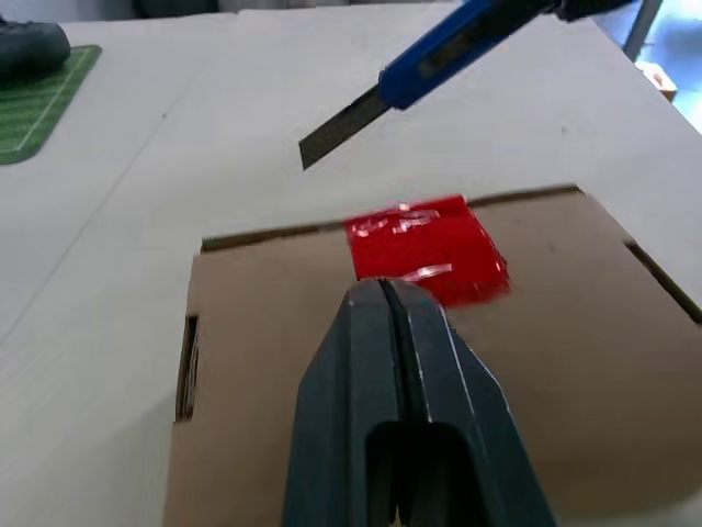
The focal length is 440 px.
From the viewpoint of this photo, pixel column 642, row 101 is 14 inches away.
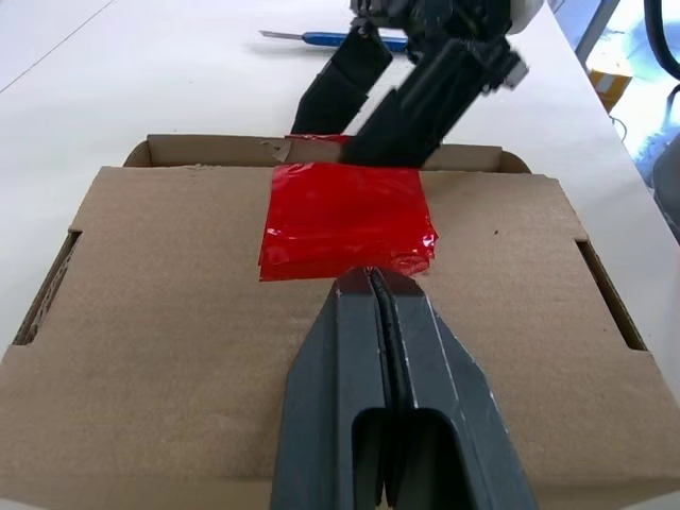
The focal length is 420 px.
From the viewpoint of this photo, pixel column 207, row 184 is 5 inches away.
